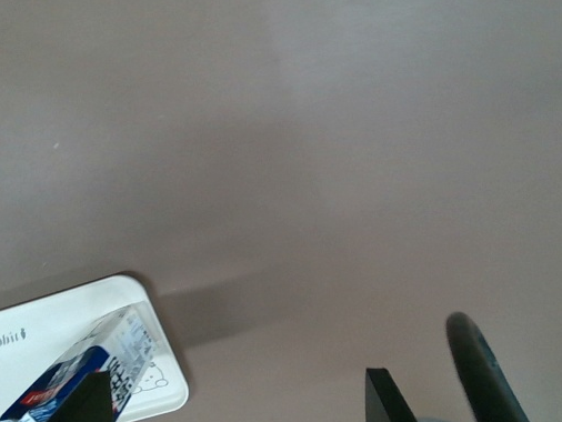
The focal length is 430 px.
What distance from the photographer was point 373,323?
576 millimetres

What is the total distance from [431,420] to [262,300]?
0.976ft

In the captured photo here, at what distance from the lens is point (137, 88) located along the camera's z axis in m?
0.489

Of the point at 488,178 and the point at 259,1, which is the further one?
the point at 488,178

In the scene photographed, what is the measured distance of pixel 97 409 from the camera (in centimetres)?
13.3

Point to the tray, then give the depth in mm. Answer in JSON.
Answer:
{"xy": [10, 351], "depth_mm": 576}

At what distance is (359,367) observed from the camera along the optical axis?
0.596 m

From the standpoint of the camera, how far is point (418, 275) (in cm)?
55.7

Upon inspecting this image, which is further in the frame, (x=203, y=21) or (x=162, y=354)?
(x=162, y=354)

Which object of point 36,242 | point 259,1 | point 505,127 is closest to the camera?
point 259,1

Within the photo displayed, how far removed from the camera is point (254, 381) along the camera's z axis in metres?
0.602

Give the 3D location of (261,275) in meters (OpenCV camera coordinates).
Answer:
(-0.026, 0.084, 0.556)

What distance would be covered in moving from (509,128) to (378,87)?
161mm

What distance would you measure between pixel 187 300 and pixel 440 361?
1.172ft

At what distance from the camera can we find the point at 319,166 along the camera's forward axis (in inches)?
20.33

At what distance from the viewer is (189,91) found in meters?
0.491

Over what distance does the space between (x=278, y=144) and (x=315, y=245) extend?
0.445 feet

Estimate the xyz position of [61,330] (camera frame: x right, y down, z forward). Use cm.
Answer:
(-29.8, 16.2, 56.7)
